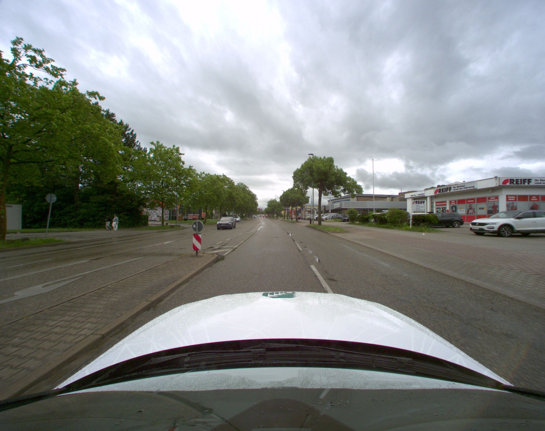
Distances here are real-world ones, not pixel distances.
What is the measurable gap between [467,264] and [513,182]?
22.8m

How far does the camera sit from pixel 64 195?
85.4 feet

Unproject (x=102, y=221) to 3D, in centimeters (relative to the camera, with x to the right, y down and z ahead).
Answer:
(-2192, 93, 2564)

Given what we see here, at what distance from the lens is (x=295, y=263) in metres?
6.77

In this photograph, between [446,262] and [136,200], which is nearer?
[446,262]

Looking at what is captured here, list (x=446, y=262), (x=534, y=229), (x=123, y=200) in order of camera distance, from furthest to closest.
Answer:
(x=123, y=200), (x=534, y=229), (x=446, y=262)

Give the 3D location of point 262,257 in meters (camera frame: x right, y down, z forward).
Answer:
(-0.52, 1.65, 7.85)

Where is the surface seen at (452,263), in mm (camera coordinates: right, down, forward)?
(5314, 1461, 6139)

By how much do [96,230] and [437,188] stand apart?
4292cm

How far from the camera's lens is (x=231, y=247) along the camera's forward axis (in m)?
10.6

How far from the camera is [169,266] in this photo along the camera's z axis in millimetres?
6157

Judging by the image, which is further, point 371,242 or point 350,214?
point 350,214

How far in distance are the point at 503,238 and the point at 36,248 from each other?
25563mm

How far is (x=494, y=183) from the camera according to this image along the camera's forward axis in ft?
66.7

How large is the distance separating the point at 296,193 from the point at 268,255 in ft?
139

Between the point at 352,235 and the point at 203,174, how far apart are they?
34.8 meters

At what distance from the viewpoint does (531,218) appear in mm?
11460

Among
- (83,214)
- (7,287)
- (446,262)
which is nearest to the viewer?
(7,287)

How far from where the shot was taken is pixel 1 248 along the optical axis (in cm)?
1046

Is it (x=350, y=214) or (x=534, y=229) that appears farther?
(x=350, y=214)

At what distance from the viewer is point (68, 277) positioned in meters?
5.50

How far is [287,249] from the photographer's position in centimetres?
961

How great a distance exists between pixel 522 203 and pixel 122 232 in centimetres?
4137
